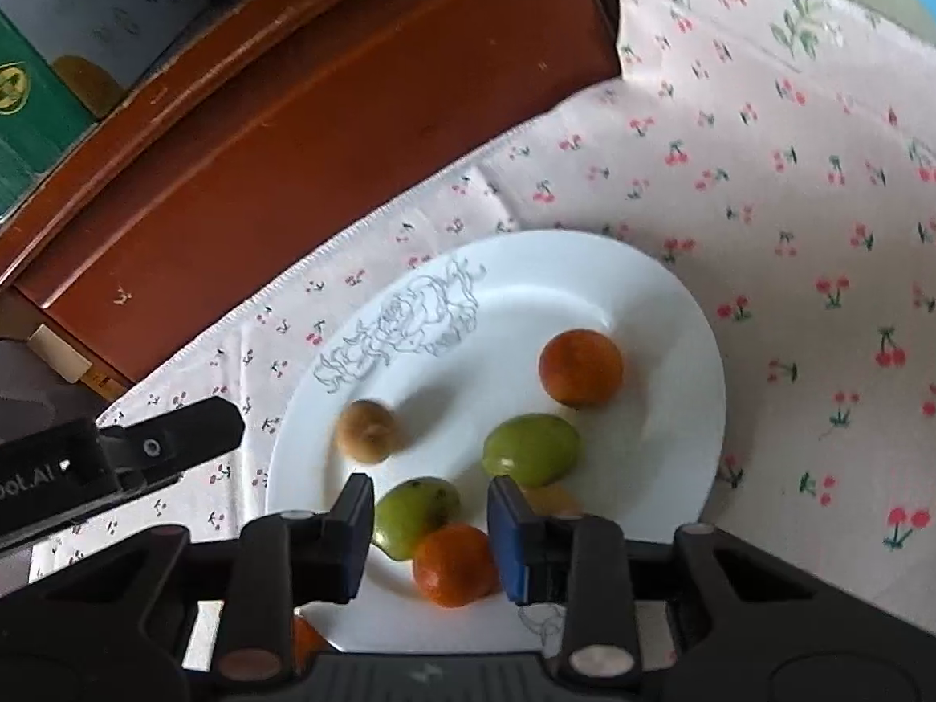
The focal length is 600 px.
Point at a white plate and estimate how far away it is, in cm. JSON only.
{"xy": [665, 307], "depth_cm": 22.0}
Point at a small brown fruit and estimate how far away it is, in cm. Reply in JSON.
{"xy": [367, 430], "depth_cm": 25.1}
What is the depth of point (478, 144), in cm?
36.3
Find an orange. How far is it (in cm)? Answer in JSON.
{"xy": [456, 565], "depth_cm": 18.4}
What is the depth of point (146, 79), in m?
0.278
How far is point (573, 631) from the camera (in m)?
0.064
